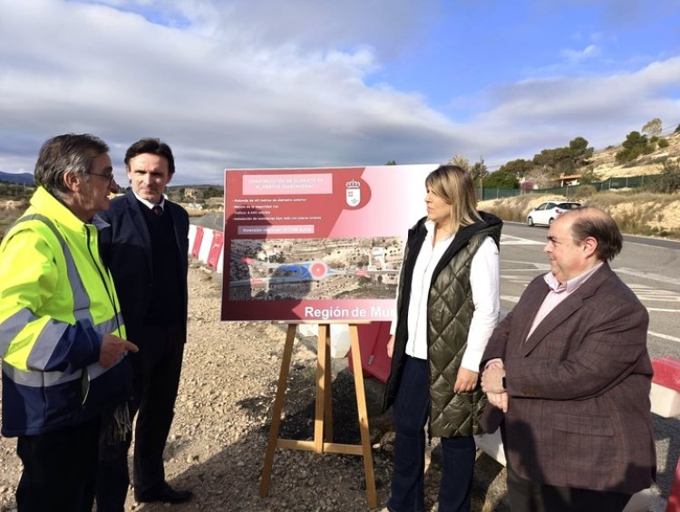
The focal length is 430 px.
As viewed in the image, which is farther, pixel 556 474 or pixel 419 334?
pixel 419 334

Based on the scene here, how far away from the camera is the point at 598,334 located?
1579 mm

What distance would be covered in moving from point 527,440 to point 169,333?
6.53ft

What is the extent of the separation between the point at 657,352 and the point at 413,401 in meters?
4.47

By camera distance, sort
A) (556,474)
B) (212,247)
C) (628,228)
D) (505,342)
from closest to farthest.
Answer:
(556,474) → (505,342) → (212,247) → (628,228)

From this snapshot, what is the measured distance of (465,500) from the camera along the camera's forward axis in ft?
7.65

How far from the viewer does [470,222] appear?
218 centimetres

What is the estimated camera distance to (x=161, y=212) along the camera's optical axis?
2598mm

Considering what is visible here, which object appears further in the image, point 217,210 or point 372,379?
point 217,210

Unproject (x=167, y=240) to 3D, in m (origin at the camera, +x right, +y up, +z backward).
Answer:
(-1.04, 0.09, -2.58)

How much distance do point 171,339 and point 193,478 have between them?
3.83 feet

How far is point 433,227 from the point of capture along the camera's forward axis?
2410 mm

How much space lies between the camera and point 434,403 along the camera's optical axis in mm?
2238

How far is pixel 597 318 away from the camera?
1.59 meters

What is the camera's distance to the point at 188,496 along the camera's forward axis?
2816 millimetres

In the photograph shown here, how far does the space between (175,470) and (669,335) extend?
21.0ft

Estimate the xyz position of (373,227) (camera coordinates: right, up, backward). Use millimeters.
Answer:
(226, 192, -2938)

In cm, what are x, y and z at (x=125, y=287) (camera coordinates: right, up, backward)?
(-114, -17, -229)

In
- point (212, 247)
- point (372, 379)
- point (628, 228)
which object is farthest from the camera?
point (628, 228)

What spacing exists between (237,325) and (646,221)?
25.3 meters

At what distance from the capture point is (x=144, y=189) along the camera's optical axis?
2.50m

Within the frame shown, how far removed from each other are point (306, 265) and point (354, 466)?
1535 mm
